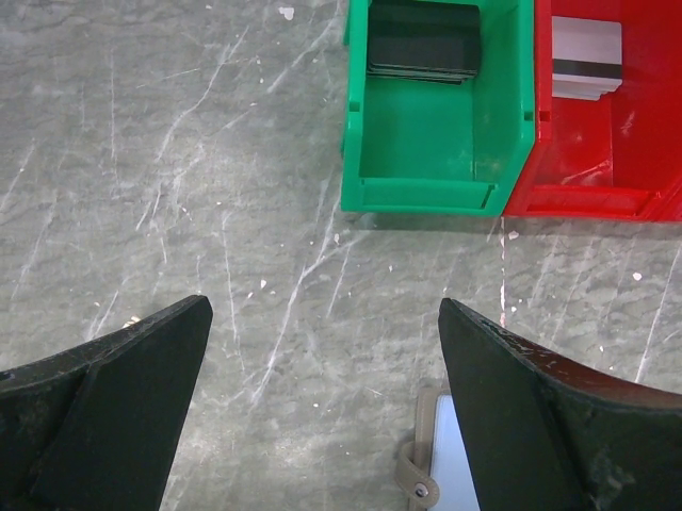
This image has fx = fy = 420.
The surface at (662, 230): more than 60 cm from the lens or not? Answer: Nope
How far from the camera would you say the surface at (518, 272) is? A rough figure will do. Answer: 34 cm
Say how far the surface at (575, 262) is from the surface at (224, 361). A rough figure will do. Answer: 29 cm
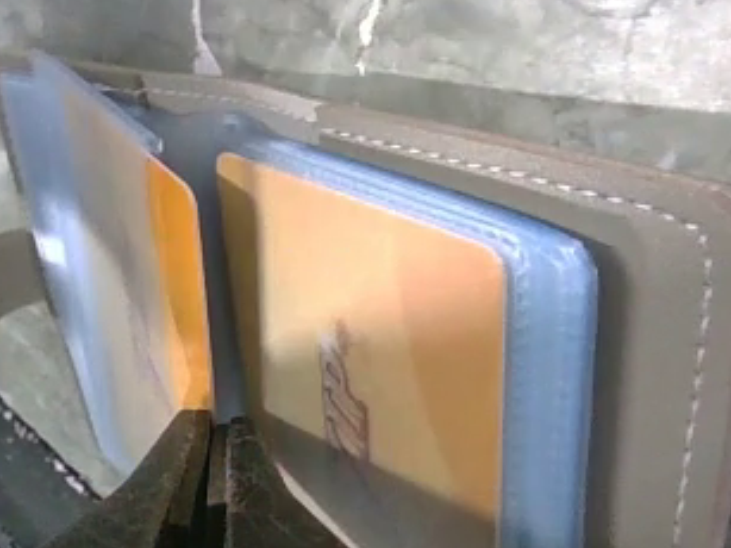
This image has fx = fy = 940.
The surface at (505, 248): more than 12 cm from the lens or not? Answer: Nope
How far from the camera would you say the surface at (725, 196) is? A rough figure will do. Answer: 9 cm
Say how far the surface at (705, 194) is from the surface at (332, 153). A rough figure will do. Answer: 5 cm
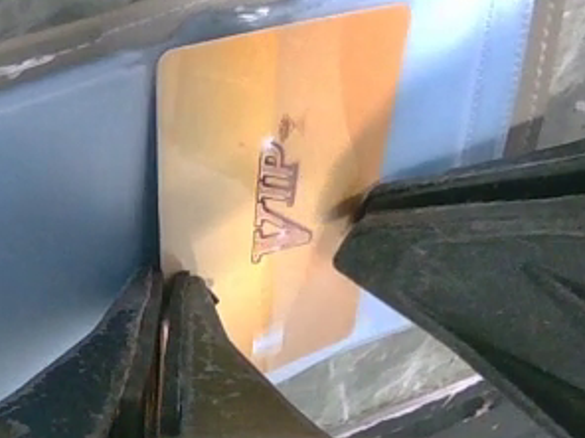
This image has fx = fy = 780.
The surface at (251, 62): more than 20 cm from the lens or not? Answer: Nope
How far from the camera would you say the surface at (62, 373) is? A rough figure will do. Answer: 9 cm
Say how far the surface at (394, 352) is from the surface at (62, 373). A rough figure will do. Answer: 14 cm
